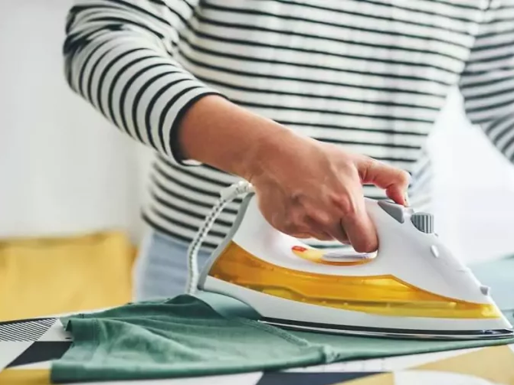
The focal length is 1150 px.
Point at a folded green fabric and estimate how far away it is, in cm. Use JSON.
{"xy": [273, 347], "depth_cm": 89.1}
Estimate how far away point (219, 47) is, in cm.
118.6
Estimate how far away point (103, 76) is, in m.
0.995
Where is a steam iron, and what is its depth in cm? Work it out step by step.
Position in the image: (349, 278)
Opposite edges: (189, 250), (509, 323)
Size in pixels = √((509 − 189)² + (323 − 250)²) = 328 px
True size ≈ 28.1 cm
Depth = focal length × true size ÷ size in pixels = 1150 × 28.1 ÷ 328 = 98.5 cm
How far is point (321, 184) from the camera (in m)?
0.906
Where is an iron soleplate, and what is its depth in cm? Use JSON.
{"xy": [390, 331], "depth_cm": 94.5}
